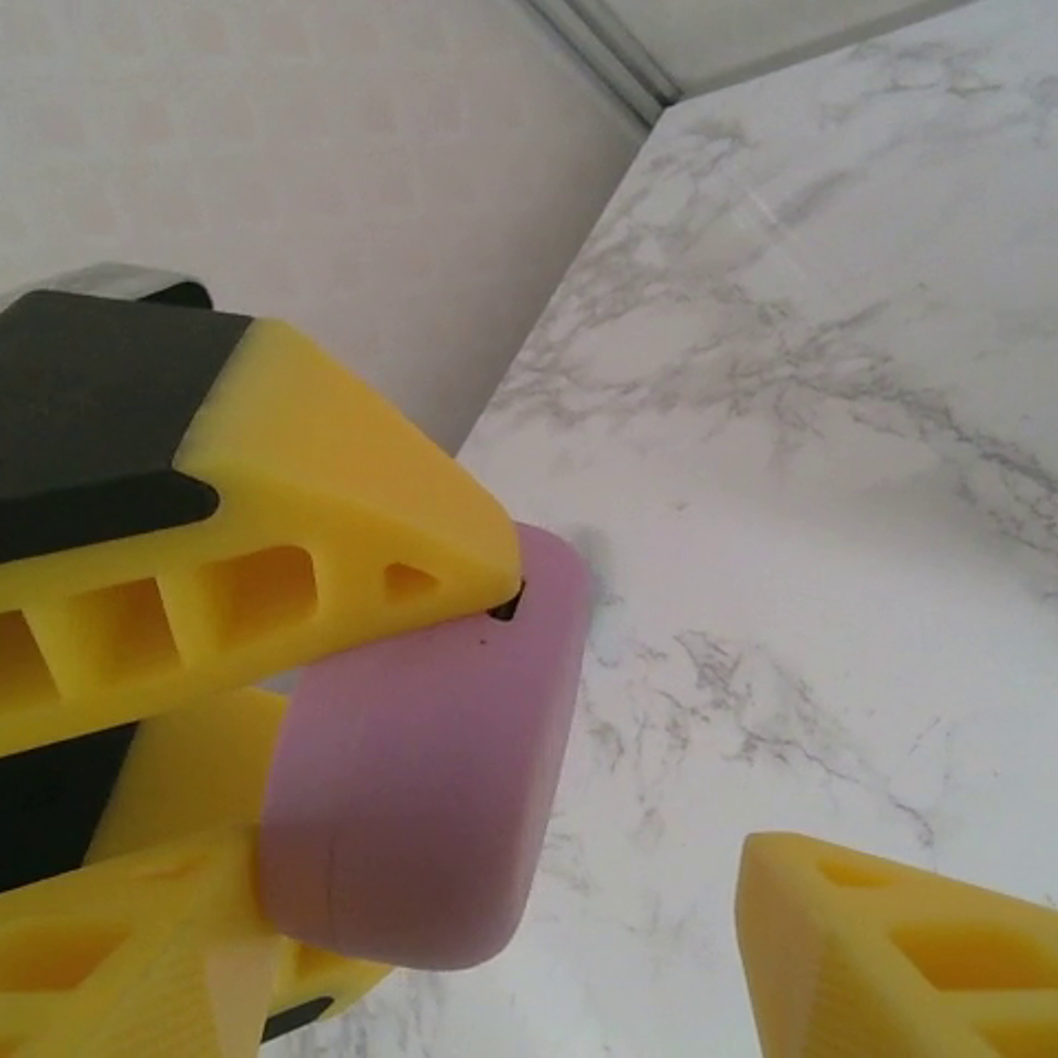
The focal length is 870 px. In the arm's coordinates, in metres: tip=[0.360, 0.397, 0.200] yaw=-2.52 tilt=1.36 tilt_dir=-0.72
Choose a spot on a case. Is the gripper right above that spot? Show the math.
Case: pixel (430, 750)
Where the gripper would land: (510, 866)
Offset right in the picture ≈ 0.009 m (measured in the arm's xy plane; from this camera angle, the point appears left of the landing spot)
Offset up in the picture ≈ 0.002 m
Picture right, in the arm's axes = (cos(yaw), sin(yaw)) = (cos(-2.52), sin(-2.52)) = (-0.813, -0.582)
Picture up, in the arm's axes = (-sin(yaw), cos(yaw)) = (0.582, -0.813)
Move = offset right * picture right + offset up * picture up = 0.009 * (-0.813, -0.582) + 0.002 * (0.582, -0.813) = (-0.006, -0.007) m
New position = tip + move = (0.360, 0.397) + (-0.006, -0.007) = (0.354, 0.390) m
Distance to move = sqrt((-0.006)^2 + (-0.007)^2) = 0.009 m
Lined up (within 0.02 m)? 0.009 < 0.02, so yes
